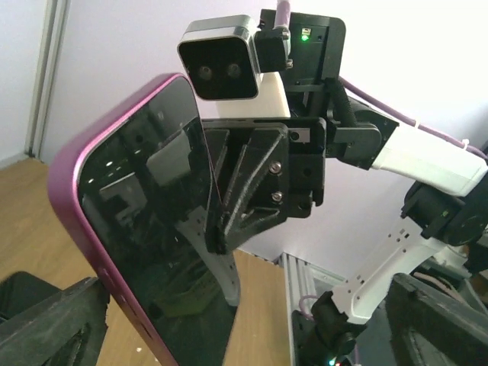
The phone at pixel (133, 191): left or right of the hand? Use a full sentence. Aligning the TCP with the phone at pixel (133, 191) requires a shift to the left.
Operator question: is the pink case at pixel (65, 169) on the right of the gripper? No
